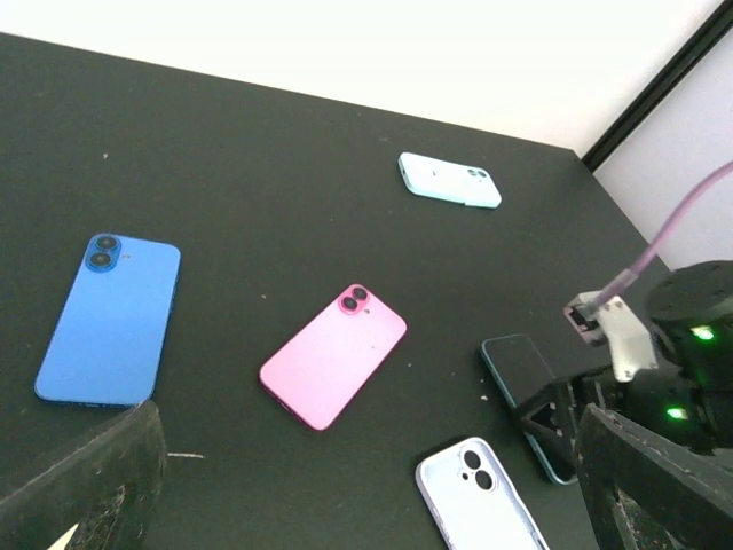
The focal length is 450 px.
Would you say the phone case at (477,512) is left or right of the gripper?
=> The answer is right.
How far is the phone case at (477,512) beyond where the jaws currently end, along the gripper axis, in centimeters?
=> 16.6 cm along the approach axis.
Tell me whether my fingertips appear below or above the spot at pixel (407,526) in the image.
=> In the image, the fingertips are above the spot at pixel (407,526).
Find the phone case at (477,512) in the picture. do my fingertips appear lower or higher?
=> In the picture, the fingertips appear higher than the phone case at (477,512).
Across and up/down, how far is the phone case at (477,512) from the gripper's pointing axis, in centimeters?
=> The gripper should go 8.2 cm right and 24.5 cm down.
